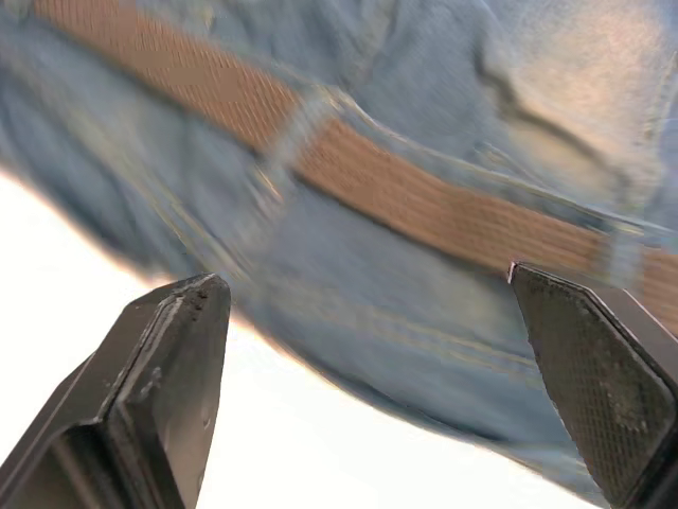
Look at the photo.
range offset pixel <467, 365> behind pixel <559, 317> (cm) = 12.0
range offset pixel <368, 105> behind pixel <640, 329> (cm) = 15.7
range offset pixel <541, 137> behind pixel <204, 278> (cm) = 15.0
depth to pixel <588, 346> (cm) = 7.2
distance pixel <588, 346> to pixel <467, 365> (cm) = 13.6
